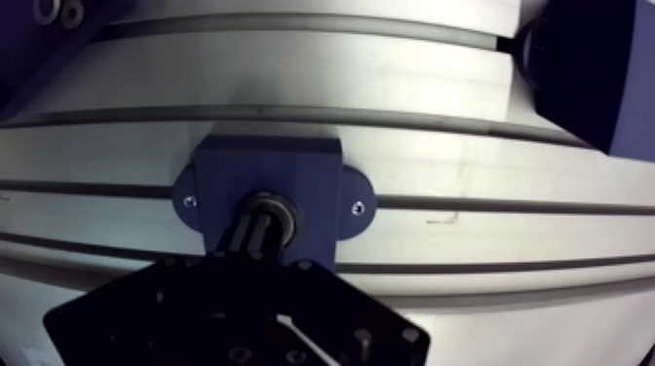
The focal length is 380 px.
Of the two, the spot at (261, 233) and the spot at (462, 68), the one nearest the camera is the spot at (261, 233).
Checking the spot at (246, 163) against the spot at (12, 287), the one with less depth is the spot at (246, 163).
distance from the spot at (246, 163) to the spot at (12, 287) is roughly 26.8 cm
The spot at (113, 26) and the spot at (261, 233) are 14.9 cm apart.
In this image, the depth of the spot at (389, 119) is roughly 20.5 cm.
